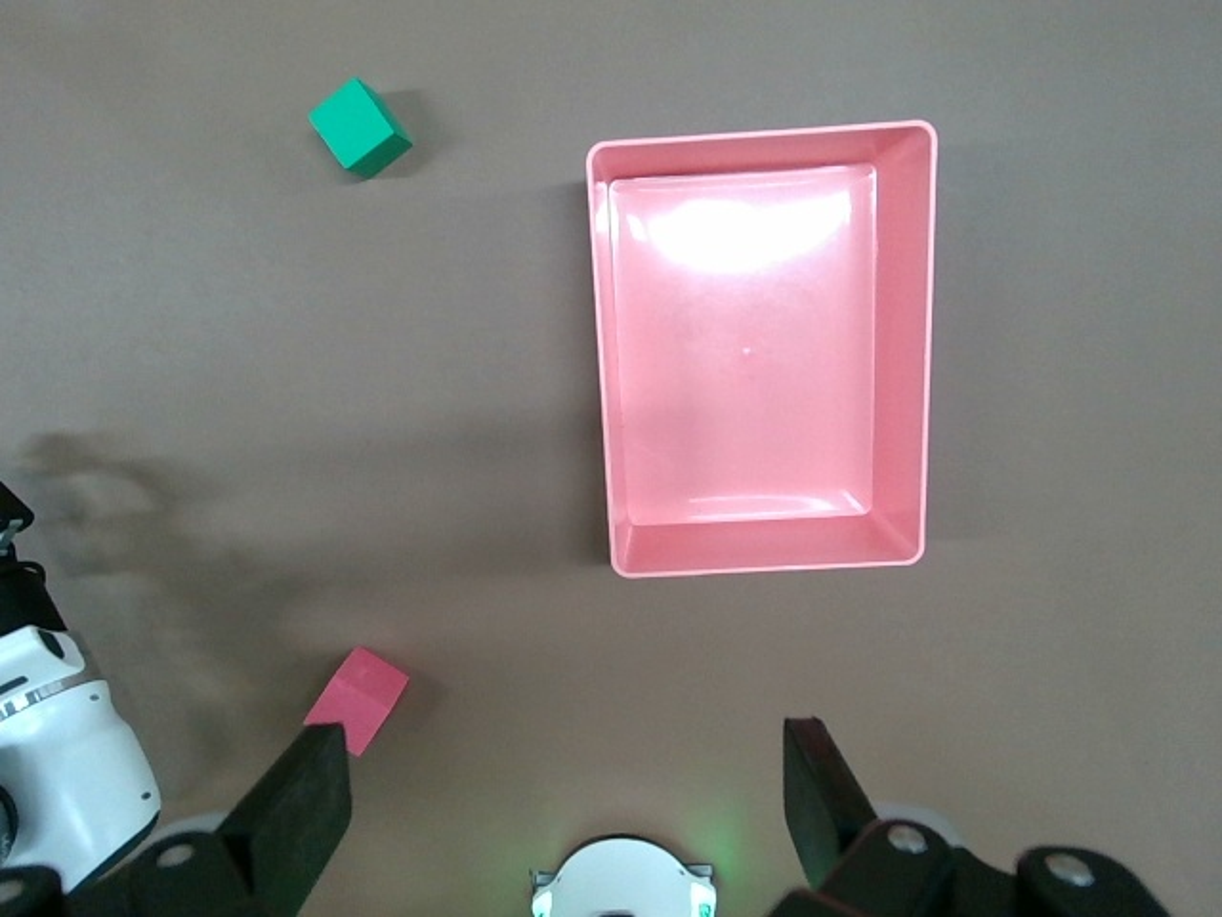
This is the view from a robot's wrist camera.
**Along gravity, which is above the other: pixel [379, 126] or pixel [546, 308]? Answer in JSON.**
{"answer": "pixel [379, 126]"}

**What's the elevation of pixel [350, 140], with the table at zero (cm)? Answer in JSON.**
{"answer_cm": 5}

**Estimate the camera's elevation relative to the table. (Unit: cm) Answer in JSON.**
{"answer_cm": 64}

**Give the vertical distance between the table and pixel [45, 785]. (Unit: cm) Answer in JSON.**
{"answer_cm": 26}

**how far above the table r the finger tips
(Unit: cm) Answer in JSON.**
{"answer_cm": 50}

